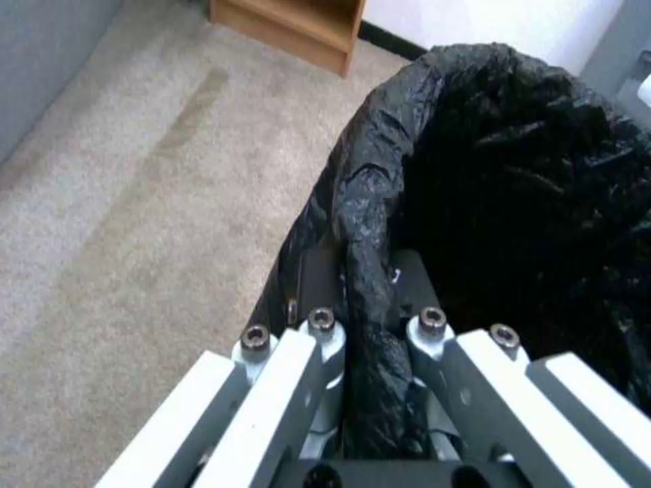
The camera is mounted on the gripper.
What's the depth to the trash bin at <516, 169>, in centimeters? About 19.0 centimeters
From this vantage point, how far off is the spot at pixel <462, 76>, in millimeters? About 167 millimeters
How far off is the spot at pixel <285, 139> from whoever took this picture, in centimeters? About 69.1 centimeters
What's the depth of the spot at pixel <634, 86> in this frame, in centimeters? About 93.7 centimeters
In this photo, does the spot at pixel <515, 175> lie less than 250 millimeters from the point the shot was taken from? Yes
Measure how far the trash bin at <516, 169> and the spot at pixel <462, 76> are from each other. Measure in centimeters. About 5.6 centimeters
